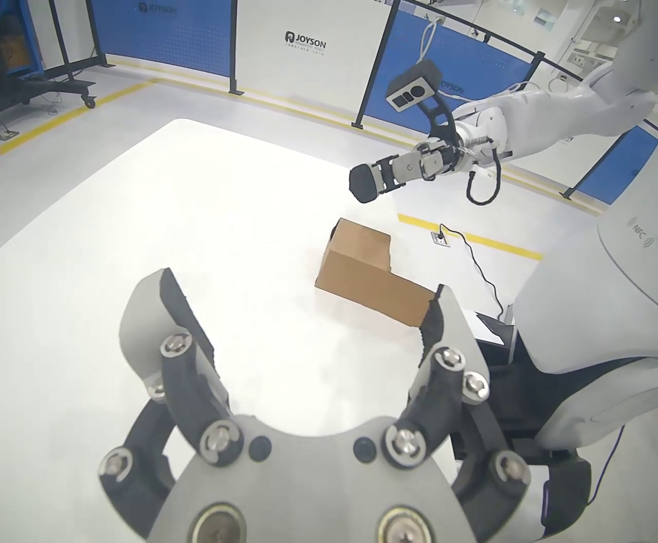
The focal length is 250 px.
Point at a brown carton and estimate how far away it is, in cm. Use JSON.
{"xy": [355, 270], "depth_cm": 33.6}
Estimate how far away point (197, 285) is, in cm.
32.5
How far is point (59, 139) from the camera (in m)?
1.468
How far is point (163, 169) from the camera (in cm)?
46.4
